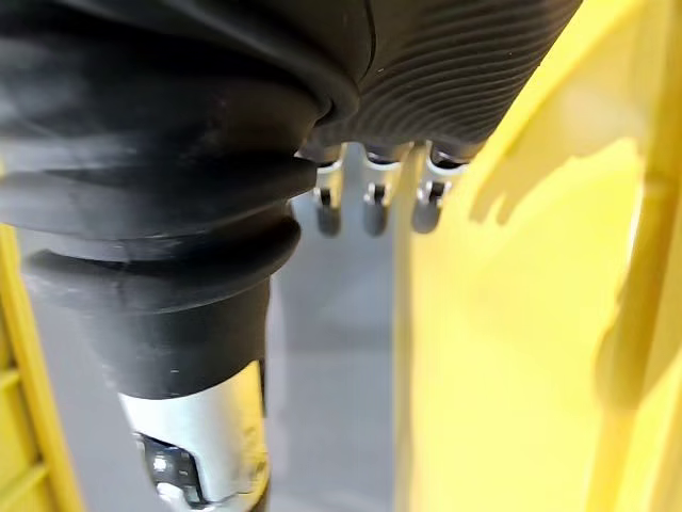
the point at (480, 142) camera range = 101 mm
the point at (195, 323) camera range = 63 mm
the point at (429, 124) camera range = 83 mm
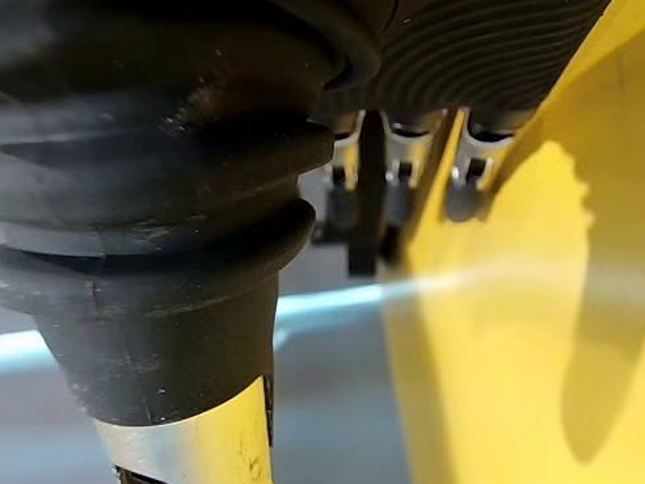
the point at (143, 458) camera range = 68 mm
the point at (63, 339) camera range = 60 mm
the point at (265, 371) camera range = 74 mm
